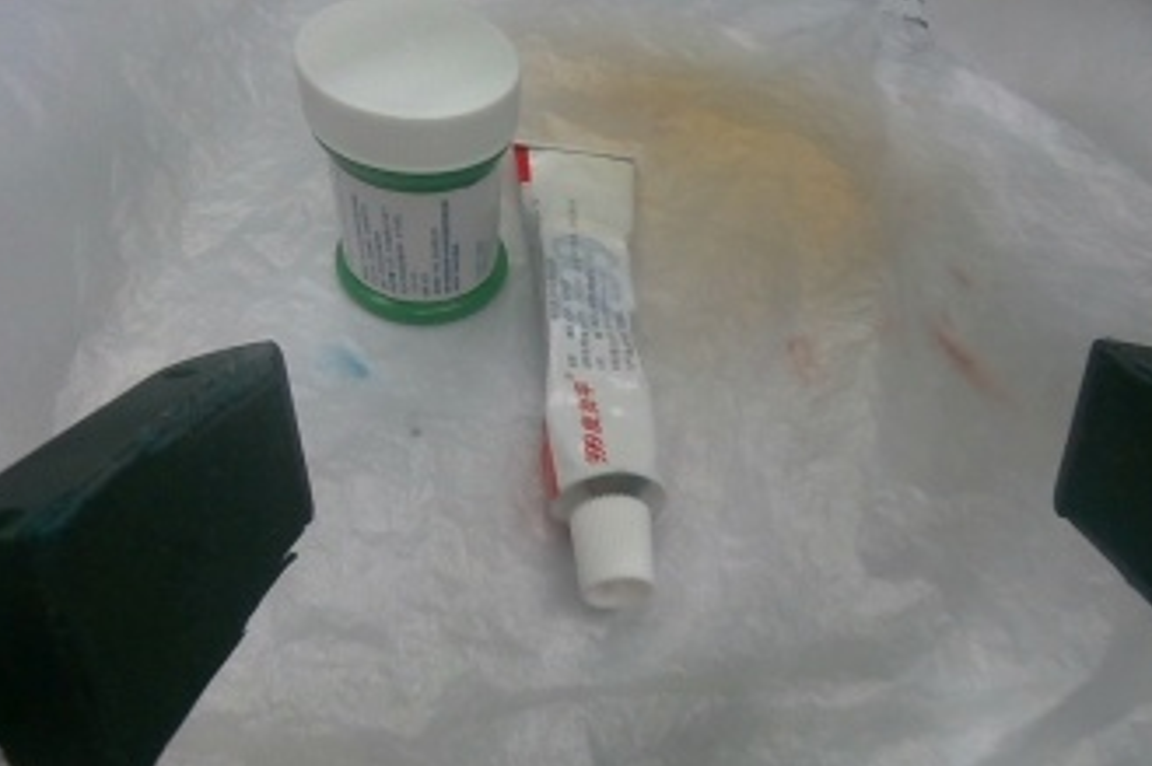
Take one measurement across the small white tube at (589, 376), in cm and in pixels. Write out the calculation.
Actual size: about 2.0 cm
Edges: (549, 380), (643, 371)
Size in the image = sqrt((643 - 549)^2 + (380 - 371)^2) = 94 px
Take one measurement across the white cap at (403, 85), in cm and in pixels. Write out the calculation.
Actual size: about 3.7 cm
Edges: (302, 85), (516, 85)
Size in the image = 516 - 302 = 214 px
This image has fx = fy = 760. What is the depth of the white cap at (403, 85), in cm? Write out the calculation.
Distance from the camera = focal length * actual size / size in the image = 760 * 3.7 / 214 = 13.1 cm
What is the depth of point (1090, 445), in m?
0.082
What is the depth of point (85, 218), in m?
0.167
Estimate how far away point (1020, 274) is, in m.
0.225
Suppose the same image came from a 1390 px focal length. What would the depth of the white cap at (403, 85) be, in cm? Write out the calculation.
Distance from the camera = focal length * actual size / size in the image = 1390 * 3.7 / 214 = 24.0 cm
